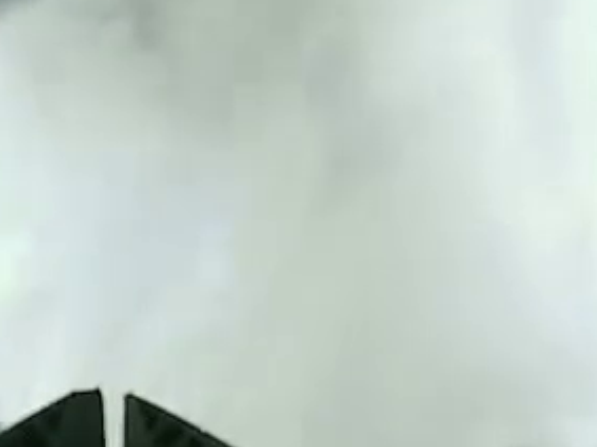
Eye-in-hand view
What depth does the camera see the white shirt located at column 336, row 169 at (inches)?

Approx. 8.7 in

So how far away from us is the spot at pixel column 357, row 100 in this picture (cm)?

Approx. 22.0 cm

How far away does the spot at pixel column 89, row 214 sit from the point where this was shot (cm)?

Approx. 21.6 cm

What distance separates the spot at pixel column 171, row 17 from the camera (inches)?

Approx. 8.3 in

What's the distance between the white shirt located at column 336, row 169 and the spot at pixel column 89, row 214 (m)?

Approx. 0.058 m

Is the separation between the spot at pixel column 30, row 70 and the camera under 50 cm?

Yep

